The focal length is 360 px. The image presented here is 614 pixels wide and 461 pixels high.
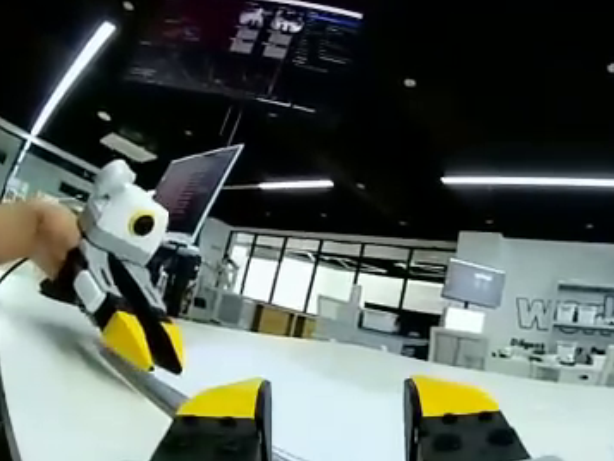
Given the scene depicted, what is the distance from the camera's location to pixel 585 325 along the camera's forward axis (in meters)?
3.639

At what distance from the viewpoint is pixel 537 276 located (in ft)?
14.560

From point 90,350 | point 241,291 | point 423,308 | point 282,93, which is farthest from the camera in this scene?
point 241,291

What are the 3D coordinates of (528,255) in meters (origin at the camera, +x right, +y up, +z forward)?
(3.250, -0.381, 4.611)

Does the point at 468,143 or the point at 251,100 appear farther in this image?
the point at 468,143

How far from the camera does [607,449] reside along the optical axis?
0.696 ft

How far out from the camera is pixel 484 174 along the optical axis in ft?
11.510

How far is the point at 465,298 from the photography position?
9.690 ft

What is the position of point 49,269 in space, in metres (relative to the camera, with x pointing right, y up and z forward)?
(-0.256, -0.039, 0.291)

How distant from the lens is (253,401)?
0.092 metres

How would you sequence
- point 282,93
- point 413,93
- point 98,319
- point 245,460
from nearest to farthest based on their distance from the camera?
point 245,460 → point 98,319 → point 282,93 → point 413,93

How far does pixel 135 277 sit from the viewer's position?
310mm

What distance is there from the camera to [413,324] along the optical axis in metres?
4.998

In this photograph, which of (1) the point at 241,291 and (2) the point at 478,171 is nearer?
(2) the point at 478,171

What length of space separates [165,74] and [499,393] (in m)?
1.063

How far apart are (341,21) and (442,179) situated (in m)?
3.354

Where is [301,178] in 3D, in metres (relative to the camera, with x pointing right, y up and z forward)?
(-0.075, 0.730, 5.008)

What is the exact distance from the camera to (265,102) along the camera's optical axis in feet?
2.669

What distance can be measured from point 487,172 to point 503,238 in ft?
6.248

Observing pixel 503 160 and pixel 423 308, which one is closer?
pixel 503 160

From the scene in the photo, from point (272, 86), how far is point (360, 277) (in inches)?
194.03

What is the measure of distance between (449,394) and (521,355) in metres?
3.089

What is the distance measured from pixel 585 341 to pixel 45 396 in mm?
5421
